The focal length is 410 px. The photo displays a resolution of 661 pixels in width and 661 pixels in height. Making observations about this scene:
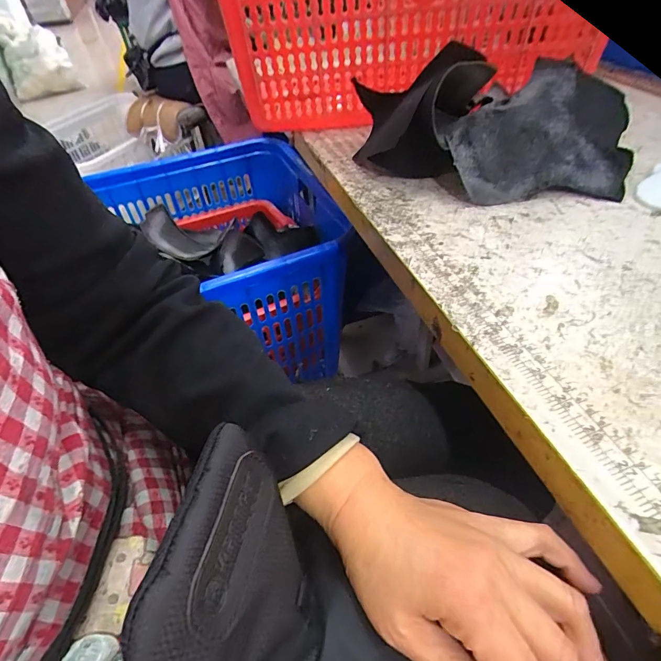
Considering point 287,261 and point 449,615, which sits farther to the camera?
point 287,261

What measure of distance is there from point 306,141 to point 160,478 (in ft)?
1.72

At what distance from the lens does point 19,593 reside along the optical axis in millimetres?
156

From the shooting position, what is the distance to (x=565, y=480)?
0.822 ft

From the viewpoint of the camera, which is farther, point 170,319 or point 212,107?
point 212,107

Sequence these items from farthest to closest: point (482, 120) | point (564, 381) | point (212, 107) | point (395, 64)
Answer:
point (212, 107) → point (395, 64) → point (482, 120) → point (564, 381)

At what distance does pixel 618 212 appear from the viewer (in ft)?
1.40

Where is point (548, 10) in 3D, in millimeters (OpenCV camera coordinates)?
(274, -403, 511)

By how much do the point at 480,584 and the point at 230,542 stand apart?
0.12 meters

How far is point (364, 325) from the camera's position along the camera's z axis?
56.10 inches

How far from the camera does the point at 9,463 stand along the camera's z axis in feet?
0.51

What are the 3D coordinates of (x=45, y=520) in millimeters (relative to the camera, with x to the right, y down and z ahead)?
(-122, 82, 175)

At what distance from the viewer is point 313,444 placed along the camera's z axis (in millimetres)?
248

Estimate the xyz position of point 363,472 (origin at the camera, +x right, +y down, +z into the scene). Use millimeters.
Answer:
(21, 89, 256)

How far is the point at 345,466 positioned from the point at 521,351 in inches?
6.38

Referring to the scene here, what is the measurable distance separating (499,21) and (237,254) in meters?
0.54

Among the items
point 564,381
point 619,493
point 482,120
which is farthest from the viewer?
point 482,120

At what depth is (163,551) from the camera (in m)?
0.14

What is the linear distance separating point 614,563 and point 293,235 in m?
0.72

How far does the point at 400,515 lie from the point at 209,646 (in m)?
0.12

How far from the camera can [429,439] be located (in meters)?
0.41

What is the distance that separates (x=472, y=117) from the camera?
44.9 cm

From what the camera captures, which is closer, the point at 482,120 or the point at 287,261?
the point at 482,120
